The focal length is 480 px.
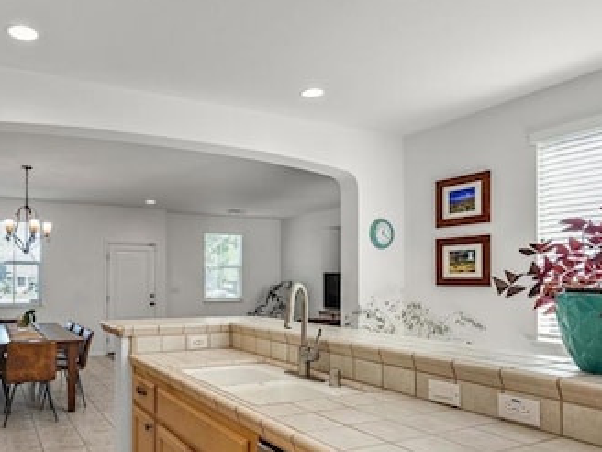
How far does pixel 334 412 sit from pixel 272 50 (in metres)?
2.12

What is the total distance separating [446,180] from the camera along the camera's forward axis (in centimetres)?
435

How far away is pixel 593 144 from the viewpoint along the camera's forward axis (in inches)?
141

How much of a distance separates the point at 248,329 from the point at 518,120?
8.51 feet

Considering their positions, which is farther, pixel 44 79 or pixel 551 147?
pixel 551 147

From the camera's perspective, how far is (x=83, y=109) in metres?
2.97

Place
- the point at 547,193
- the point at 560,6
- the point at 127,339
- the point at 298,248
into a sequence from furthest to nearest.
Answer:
the point at 298,248 > the point at 547,193 > the point at 560,6 > the point at 127,339

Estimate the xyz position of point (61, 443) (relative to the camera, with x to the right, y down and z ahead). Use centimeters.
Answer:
(-186, 169, 333)

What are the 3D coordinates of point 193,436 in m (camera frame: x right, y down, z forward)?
(-0.40, 0.78, 1.68)

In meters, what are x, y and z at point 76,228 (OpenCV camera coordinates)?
(-3.67, 0.03, 7.33)

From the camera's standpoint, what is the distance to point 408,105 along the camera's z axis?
13.0ft

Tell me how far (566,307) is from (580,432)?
0.33 metres

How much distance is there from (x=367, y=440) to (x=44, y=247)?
7170 millimetres

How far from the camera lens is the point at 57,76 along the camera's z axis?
2.88 metres

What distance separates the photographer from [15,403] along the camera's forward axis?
14.3 feet

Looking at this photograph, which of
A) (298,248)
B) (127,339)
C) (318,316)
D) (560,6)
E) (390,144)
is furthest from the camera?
(298,248)

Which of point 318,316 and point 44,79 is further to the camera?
point 318,316

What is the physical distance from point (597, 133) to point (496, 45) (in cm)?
98

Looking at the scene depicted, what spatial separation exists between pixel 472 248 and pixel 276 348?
231cm

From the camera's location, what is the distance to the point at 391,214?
461cm

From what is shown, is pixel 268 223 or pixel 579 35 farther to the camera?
pixel 268 223

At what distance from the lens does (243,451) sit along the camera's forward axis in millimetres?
1404

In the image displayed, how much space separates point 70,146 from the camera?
4.25 metres
